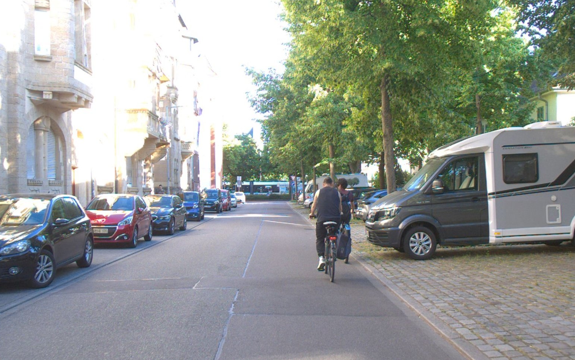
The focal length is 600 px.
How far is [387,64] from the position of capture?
45.4ft

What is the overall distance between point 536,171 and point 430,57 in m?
4.10

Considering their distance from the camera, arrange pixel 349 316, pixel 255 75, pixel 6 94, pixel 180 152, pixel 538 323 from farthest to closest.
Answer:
pixel 180 152 → pixel 255 75 → pixel 6 94 → pixel 349 316 → pixel 538 323

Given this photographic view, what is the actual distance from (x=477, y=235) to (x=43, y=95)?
1334 centimetres

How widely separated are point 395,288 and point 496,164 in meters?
4.62

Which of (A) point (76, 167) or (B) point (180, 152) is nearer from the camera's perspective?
(A) point (76, 167)

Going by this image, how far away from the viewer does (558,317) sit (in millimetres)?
6930

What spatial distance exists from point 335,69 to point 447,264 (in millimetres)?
7547

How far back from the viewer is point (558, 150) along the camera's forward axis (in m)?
12.8

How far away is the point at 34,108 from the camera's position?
1847cm

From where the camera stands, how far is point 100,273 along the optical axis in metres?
12.1

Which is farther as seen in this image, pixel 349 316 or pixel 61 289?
pixel 61 289

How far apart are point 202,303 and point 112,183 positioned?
21.4m

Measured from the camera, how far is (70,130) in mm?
21675

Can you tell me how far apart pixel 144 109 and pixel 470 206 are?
2053 centimetres

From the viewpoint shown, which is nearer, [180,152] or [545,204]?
[545,204]

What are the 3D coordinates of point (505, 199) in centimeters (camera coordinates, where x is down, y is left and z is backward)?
(40, -464, -1276)

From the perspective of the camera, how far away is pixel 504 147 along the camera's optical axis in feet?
41.0

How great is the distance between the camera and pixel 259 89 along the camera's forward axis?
2816 centimetres

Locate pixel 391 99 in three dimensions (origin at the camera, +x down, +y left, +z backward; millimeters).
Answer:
(-2174, -2929, -17009)

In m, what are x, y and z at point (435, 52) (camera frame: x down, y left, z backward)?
(-3.38, -4.12, -16.75)

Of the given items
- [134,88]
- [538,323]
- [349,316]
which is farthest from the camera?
[134,88]

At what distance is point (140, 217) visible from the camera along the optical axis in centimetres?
1763
